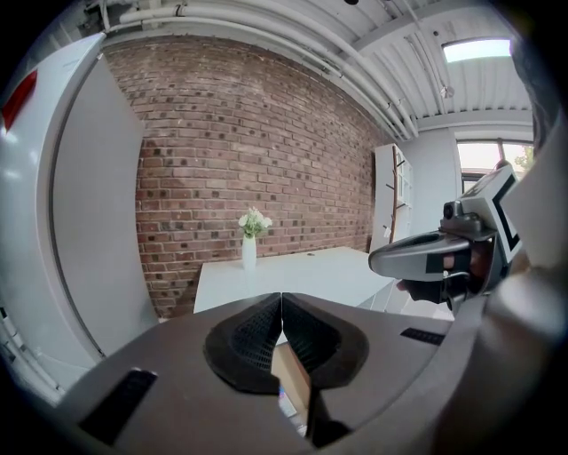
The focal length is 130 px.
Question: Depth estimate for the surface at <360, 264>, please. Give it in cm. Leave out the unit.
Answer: 78.6

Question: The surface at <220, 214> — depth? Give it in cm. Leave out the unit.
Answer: 70.6

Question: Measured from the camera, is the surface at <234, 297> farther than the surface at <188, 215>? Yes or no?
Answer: no

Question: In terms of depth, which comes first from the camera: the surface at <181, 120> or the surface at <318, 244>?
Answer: surface at <181, 120>

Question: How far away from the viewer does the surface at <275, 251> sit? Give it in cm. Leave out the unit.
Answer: 89.9

